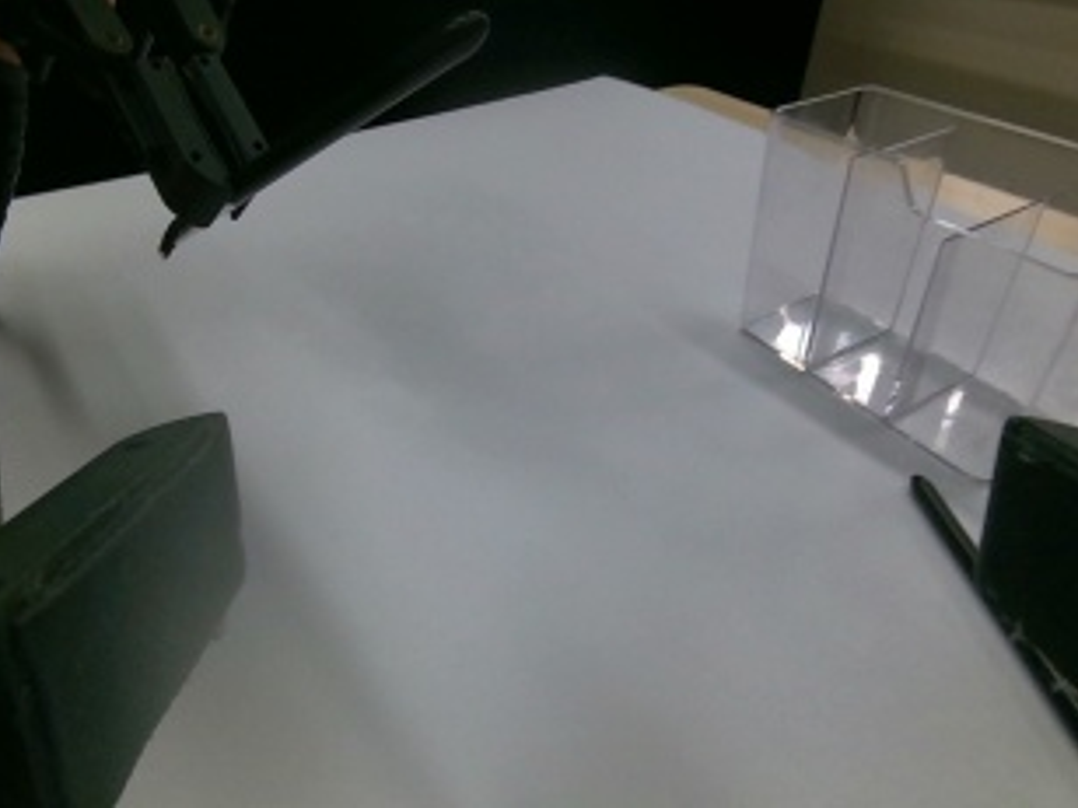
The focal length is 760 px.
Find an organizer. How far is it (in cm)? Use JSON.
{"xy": [964, 239], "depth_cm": 24.1}
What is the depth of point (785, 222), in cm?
30.3
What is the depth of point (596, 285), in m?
0.387
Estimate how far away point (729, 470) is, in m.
0.278
